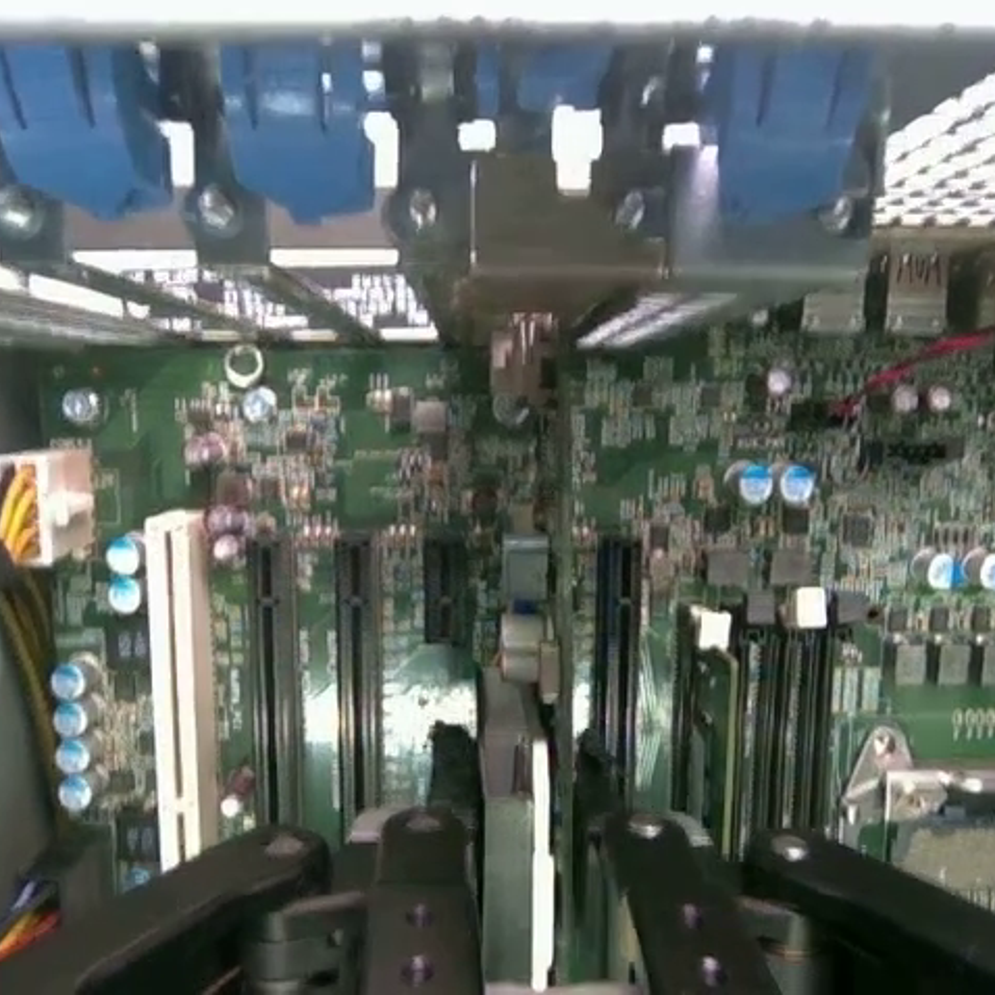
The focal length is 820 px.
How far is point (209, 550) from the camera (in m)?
0.191
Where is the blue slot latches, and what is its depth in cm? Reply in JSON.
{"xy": [298, 123], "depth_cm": 6.8}
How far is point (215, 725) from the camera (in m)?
0.198
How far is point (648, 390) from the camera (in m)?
0.191
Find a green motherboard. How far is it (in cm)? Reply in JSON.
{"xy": [340, 446], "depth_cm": 19.2}
